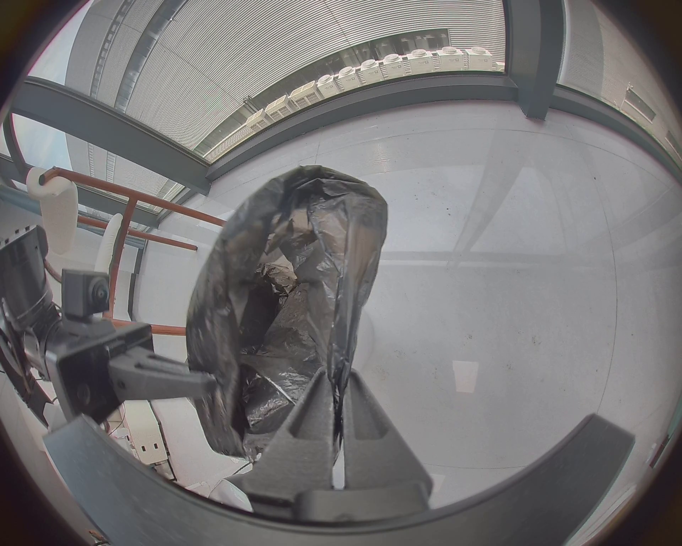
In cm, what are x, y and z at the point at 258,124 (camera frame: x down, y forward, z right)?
(-62.4, 60.5, -34.2)

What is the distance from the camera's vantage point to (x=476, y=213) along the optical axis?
1.017 feet

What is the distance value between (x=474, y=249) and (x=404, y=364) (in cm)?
26.0

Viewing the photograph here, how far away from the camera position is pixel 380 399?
0.34 meters

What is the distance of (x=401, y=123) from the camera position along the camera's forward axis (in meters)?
0.42

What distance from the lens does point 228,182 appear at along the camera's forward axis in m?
0.77

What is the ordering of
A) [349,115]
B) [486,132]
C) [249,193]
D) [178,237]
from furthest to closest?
[178,237], [249,193], [349,115], [486,132]

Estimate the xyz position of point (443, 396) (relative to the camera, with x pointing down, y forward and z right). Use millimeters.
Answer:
(234, 285, 198)

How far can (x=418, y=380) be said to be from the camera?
12.29 inches

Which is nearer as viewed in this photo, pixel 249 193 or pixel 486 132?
pixel 486 132

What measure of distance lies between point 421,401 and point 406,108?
756 millimetres

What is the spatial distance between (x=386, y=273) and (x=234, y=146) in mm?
942

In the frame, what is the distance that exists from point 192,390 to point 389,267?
1.185 feet

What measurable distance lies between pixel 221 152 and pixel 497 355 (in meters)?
1.29

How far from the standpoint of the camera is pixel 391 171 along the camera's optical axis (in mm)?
407

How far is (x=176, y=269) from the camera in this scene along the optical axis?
0.92m

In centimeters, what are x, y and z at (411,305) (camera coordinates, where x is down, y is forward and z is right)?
(6.2, 34.5, 13.9)

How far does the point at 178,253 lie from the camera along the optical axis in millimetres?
936

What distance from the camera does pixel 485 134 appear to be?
0.31 m

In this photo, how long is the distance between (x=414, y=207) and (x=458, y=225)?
0.10 metres

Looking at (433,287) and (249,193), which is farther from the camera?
(249,193)

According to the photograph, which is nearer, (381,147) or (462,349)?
(462,349)

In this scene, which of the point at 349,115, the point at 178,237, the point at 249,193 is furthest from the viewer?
the point at 178,237
